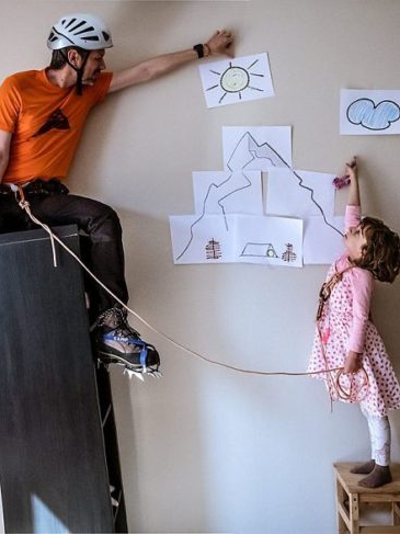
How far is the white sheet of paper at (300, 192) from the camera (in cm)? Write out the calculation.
Endpoints: (266, 192), (335, 192)
Actual size: about 26.2 cm
Apparent size = 335 - 266 = 69 px
Focal length: about 550 px
Distance = focal length * actual size / apparent size = 550 * 26.2 / 69 = 208.8 cm
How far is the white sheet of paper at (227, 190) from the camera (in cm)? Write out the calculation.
Endpoints: (193, 192), (262, 192)
Actual size: about 26.3 cm
Apparent size = 262 - 193 = 69 px
Distance = focal length * actual size / apparent size = 550 * 26.3 / 69 = 209.6 cm
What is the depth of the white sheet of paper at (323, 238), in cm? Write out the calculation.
Endpoints: (322, 216), (322, 265)
Actual size: about 18.5 cm
Apparent size = 265 - 216 = 49 px
Distance = focal length * actual size / apparent size = 550 * 18.5 / 49 = 207.7 cm
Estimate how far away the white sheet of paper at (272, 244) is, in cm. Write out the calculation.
Endpoints: (233, 241), (303, 241)
Actual size: about 26.2 cm
Apparent size = 303 - 233 = 70 px
Distance = focal length * actual size / apparent size = 550 * 26.2 / 70 = 205.9 cm
